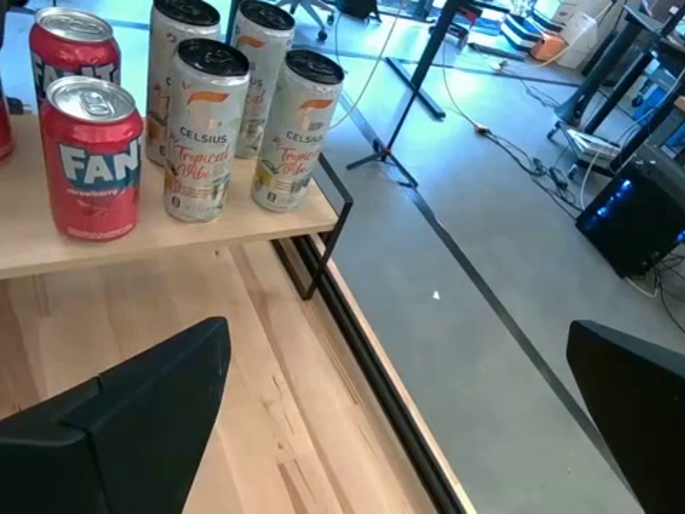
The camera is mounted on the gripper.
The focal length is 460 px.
1. Looking at this image, is the dark-topped can near [308, 87] too wide for a gripper whose fingers open to 0.1 m?
(a) Yes
(b) No
b
2. Which horizontal direction does the red can near [70, 37] take toward the dark-topped can near [308, 87] in this image, right or left?
(a) right
(b) left
a
